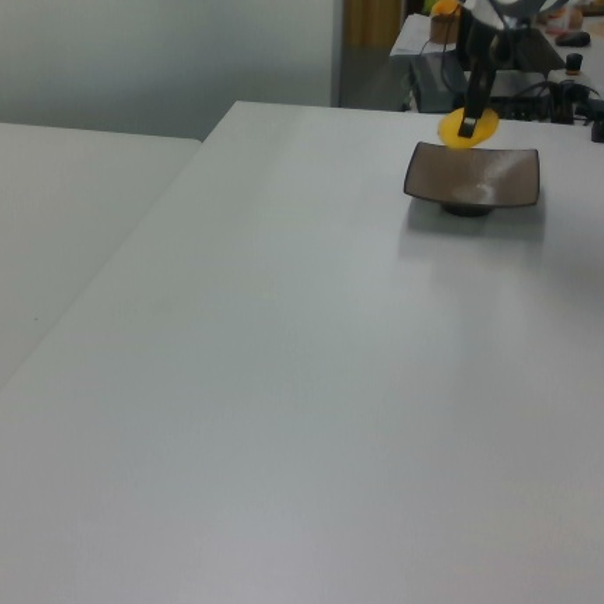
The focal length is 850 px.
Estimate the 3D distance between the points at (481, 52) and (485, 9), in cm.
6.4
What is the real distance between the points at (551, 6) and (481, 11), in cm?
14.8
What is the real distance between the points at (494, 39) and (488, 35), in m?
0.013
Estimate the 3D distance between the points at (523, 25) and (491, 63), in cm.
6.6
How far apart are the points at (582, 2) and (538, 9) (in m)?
0.085
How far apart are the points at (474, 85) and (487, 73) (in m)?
0.033
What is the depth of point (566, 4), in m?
1.118
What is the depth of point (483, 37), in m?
1.256
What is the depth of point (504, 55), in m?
1.263
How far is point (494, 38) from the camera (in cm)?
126.0
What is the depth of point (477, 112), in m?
1.305
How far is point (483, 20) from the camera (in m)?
1.239
